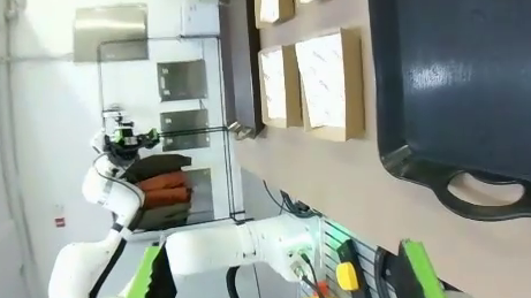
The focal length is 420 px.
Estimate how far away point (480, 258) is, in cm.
34.2
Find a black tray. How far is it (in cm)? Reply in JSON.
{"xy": [501, 46], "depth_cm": 29.6}
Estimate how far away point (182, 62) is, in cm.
388.9
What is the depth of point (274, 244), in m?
1.033
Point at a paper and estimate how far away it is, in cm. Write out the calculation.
Pixel: (317, 54)
Endpoints: (318, 38), (325, 125)
Size in pixels = sqrt((325 - 318)^2 + (125 - 38)^2) = 87 px
Physical size: about 12.5 cm
Distance = focal length * physical size / size in pixels = 420 * 12.5 / 87 = 60.3 cm
